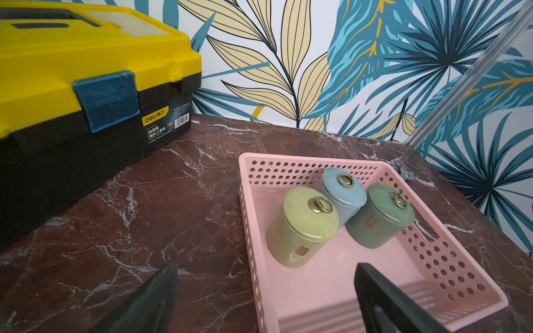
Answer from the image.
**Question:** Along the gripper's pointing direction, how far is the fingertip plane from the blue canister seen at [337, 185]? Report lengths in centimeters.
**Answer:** About 18.9 centimeters, forward only.

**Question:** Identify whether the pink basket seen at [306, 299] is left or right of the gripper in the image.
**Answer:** It's right for the pink basket seen at [306, 299].

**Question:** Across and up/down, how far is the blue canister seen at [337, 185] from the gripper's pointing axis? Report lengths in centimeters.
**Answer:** To center the blue canister seen at [337, 185] on the tool axis, the gripper moves 11.4 centimeters to the right and 7.2 centimeters down.

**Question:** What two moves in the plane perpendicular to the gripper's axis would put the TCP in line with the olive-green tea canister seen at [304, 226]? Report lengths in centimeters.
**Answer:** Move the gripper 4.7 centimeters to the right and 7.8 centimeters down.

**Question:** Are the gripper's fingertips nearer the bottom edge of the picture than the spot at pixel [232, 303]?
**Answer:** No.

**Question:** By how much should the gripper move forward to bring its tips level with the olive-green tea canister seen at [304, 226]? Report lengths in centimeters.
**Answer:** Still 11.2 centimeters.

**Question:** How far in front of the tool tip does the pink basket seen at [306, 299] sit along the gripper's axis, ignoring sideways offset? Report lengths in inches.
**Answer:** About 3.5 inches along the axis.

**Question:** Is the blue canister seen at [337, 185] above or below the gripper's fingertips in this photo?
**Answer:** The blue canister seen at [337, 185] appears above the gripper's fingertips in the photo.

